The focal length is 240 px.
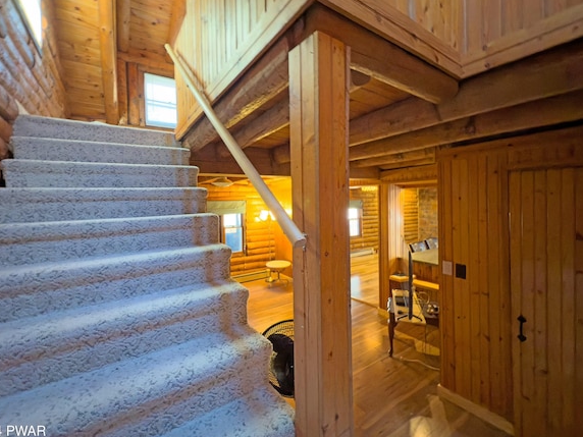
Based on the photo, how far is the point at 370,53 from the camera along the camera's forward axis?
3.13 feet

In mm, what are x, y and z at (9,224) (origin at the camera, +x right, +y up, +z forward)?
(-1389, -27, 1169)

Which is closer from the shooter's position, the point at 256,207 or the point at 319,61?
the point at 319,61

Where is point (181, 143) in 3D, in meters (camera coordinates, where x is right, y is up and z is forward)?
(-1.18, 0.82, 2.55)

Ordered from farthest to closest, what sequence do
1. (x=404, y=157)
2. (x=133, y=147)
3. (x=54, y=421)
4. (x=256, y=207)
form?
(x=256, y=207) > (x=404, y=157) > (x=133, y=147) > (x=54, y=421)

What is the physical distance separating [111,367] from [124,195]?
100 centimetres

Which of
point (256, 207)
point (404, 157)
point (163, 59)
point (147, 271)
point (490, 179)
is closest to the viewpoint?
point (147, 271)

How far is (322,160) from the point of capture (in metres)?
0.84

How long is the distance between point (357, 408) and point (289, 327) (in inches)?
53.7

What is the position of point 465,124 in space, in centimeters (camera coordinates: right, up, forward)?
(143, 78, 200)

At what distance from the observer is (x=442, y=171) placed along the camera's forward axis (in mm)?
2624

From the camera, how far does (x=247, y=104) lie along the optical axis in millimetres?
1393

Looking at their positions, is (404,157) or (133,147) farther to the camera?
(404,157)

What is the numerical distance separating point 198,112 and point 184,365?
182cm

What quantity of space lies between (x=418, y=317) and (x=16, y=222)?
4.25m

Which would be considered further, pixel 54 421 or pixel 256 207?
pixel 256 207

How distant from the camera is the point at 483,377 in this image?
97.5 inches

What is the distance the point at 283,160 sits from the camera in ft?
9.83

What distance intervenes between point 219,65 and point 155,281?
56.4 inches

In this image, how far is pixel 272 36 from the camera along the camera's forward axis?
37.9 inches

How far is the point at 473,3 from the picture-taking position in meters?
1.27

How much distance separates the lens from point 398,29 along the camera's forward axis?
966 millimetres

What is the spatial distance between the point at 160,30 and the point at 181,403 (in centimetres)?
569
